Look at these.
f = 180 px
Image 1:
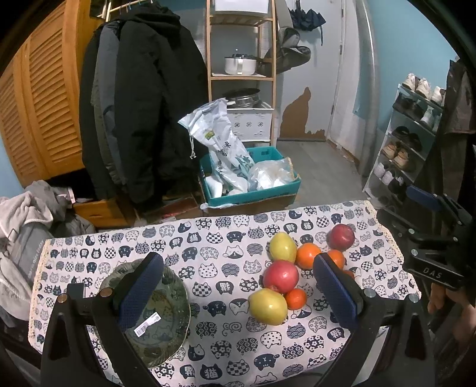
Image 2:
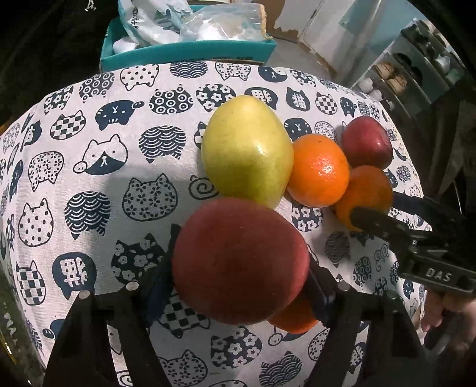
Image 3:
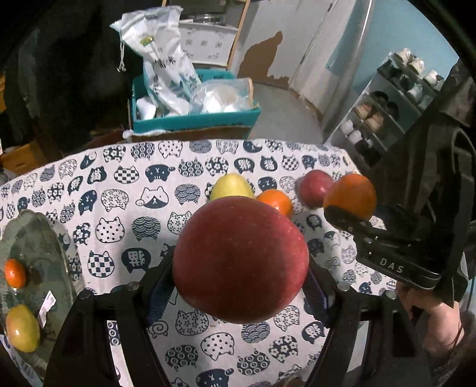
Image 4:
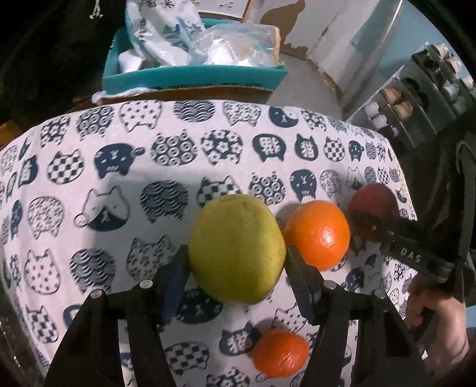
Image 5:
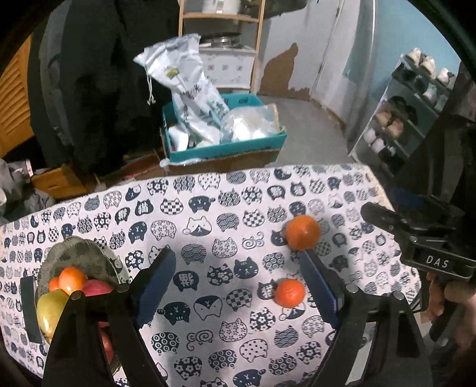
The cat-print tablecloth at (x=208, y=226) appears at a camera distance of 0.311 meters.
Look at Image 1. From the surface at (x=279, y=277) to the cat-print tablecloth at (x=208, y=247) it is 0.182 meters.
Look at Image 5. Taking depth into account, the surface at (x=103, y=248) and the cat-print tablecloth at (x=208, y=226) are 0.204 meters apart.
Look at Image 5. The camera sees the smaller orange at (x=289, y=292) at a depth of 0.233 meters.
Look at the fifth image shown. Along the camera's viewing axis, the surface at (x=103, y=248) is 0.259 meters out.
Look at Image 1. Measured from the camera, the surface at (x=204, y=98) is 0.681 meters away.
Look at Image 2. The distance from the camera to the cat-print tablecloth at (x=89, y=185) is 0.106 meters.
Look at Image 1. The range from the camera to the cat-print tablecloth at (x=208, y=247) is 0.421 meters.
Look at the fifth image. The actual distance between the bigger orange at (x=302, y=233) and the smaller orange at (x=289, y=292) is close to 0.100 meters.
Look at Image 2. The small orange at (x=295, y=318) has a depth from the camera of 0.093 meters.
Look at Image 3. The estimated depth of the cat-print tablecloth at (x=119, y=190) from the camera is 0.225 meters.
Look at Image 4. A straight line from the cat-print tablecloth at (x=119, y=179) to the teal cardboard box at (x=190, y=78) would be 0.219 meters long.
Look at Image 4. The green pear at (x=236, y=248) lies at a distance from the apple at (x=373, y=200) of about 0.172 meters.
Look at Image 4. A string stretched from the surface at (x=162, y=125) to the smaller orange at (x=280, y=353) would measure 0.213 meters.
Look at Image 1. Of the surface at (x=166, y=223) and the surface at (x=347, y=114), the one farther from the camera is the surface at (x=347, y=114).
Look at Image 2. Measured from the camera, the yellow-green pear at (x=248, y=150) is 0.099 meters away.
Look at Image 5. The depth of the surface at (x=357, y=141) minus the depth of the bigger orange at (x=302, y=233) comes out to 0.731 meters.
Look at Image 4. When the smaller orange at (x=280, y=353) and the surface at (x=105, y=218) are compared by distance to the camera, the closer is the smaller orange at (x=280, y=353).
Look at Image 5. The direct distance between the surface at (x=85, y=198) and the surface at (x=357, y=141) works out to 1.427 meters.
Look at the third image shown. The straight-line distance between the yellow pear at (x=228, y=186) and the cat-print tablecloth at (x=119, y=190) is 0.162 meters.
